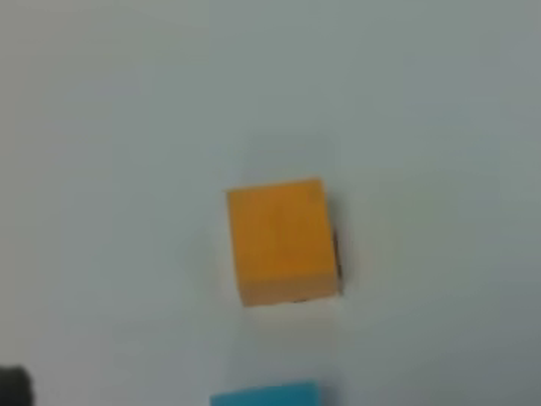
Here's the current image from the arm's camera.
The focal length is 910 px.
Could you tell me the width of the orange block, in millimeters? No need to be exact. Return JSON.

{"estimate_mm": 39}

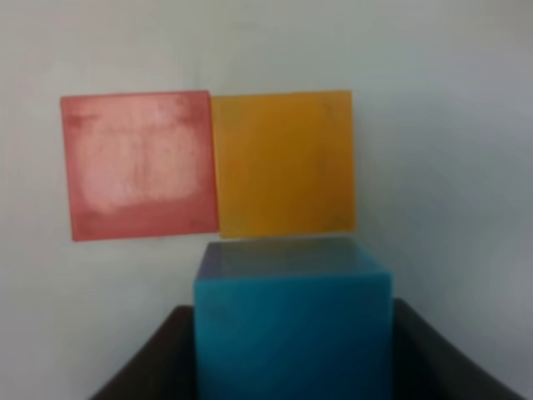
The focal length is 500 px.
Could you tell me the width of the red block at (139, 149), in millimeters? No need to be exact. Return JSON.

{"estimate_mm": 41}

